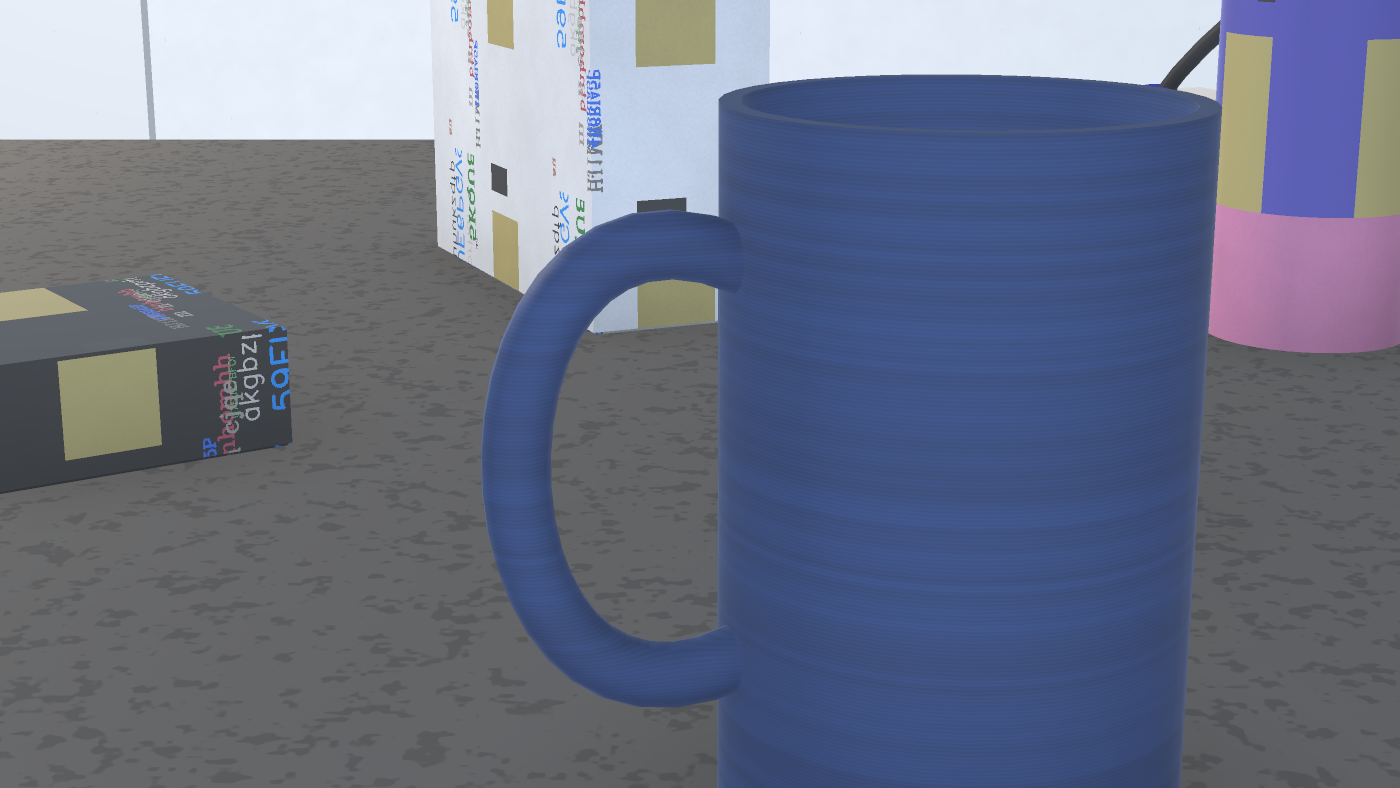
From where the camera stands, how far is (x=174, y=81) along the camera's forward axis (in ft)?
11.661

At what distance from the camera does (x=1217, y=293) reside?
2.092 ft

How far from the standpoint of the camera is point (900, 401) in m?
0.282

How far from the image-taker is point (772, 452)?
0.296m

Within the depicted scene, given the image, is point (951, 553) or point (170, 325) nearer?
point (951, 553)

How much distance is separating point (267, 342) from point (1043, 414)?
0.279 m

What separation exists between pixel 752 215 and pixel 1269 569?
0.190m

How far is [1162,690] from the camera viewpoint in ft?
1.001

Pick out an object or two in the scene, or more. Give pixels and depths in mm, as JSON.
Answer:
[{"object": "mug", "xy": [913, 432], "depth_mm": 283}]

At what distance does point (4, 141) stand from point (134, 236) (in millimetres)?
297

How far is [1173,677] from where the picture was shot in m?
0.308

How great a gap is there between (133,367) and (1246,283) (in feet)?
1.058

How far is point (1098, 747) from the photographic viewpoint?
0.298 meters

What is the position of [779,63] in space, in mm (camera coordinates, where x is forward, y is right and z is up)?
(3673, 138, 573)

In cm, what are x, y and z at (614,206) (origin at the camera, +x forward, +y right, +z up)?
(63.6, -2.6, 5.6)

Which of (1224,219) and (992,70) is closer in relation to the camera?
(1224,219)

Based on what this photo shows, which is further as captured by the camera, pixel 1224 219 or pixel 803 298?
pixel 1224 219

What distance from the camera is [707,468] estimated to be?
1.660 feet
